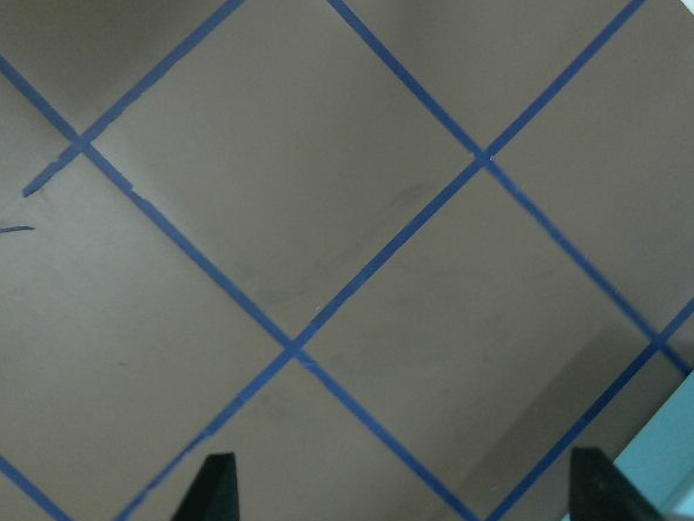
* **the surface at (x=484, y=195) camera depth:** 0.489m
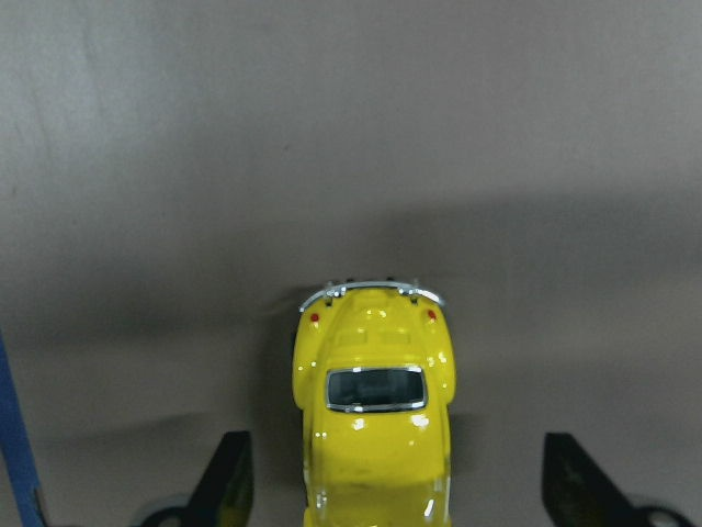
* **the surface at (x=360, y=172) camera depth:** 0.151m
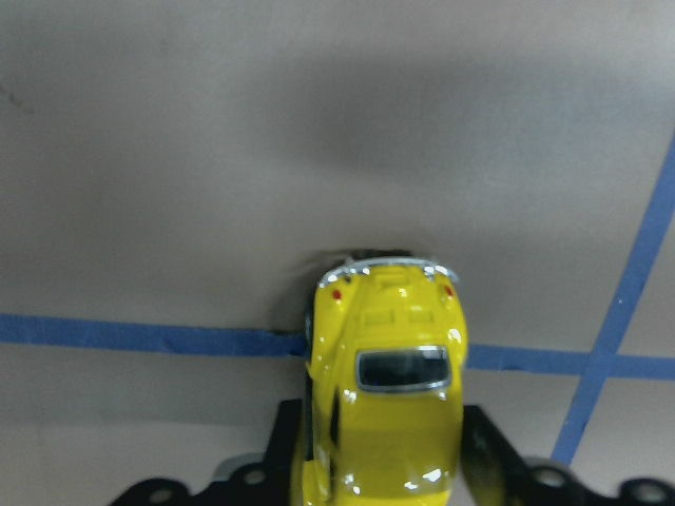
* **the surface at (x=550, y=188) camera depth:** 0.151m
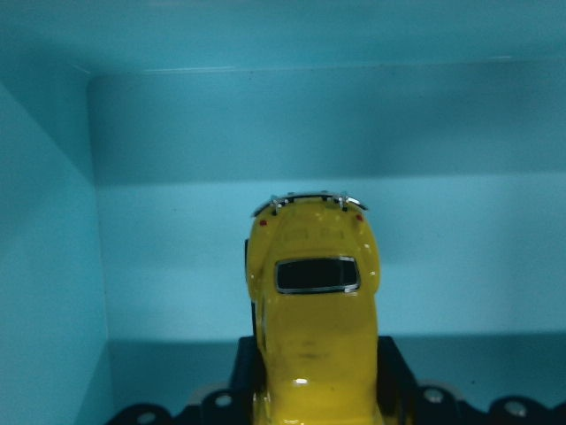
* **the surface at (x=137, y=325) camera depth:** 0.230m
